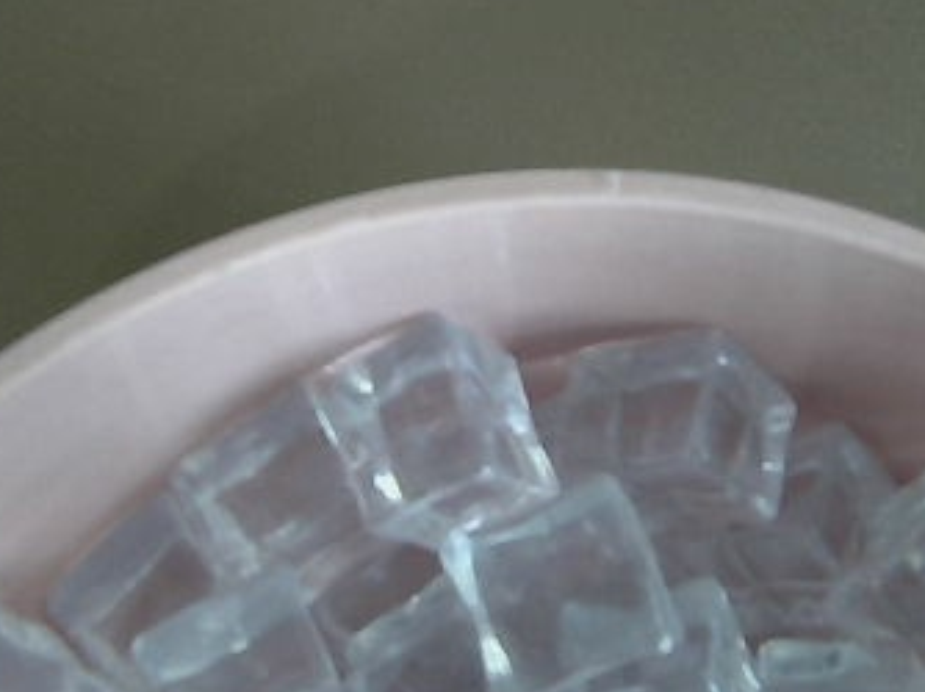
Do you know how wide the ice at x=560, y=582 is? (Unit: metres)
Answer:
0.024 m
